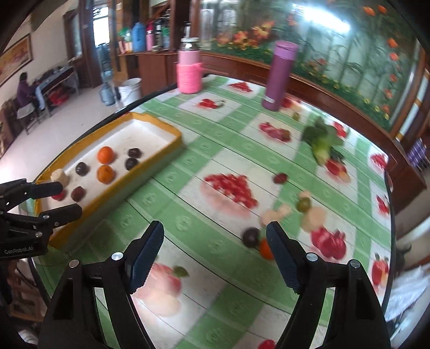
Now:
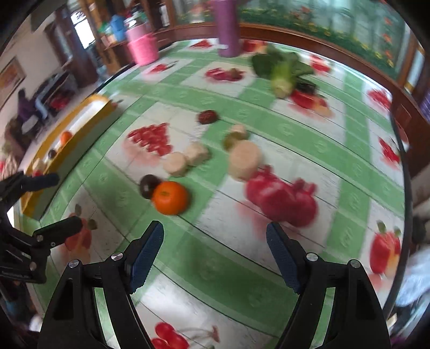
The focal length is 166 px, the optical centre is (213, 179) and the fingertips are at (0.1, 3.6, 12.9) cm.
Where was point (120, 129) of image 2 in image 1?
[190, 168]
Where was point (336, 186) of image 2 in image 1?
[354, 233]
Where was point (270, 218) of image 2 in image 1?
[325, 256]
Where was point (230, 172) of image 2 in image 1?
[304, 226]
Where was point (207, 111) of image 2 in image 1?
[282, 174]
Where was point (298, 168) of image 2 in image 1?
[336, 223]
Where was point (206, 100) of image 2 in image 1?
[272, 159]
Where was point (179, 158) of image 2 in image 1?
[274, 215]
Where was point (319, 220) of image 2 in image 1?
[347, 255]
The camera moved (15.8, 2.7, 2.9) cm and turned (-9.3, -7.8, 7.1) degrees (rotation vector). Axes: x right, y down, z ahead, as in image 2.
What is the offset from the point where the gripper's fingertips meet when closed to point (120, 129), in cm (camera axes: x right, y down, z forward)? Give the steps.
In image 1: (190, 168)
Lens distortion: too large to triangulate
Depth ≈ 24.9 cm
Right of the camera ≈ -16.5 cm
Down from the camera ≈ -8.8 cm
From the fingertips = (right, down, depth) - fingertips = (-16.5, -8.8, 24.9) - (0.1, 3.6, 12.9) = (-16.6, -12.4, 12.0) cm
Is that point where the fingertips would close? no
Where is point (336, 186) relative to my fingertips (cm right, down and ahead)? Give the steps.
In image 1: (354, 233)
Lens distortion: too large to triangulate
Depth ≈ 16.2 cm
Right of the camera ≈ 15.0 cm
Down from the camera ≈ 0.9 cm
From the fingertips = (right, down, depth) - fingertips = (15.0, 0.9, 16.2) - (0.1, 3.6, 12.9) = (14.9, -2.7, 3.3) cm
Is that point where the fingertips would close? no
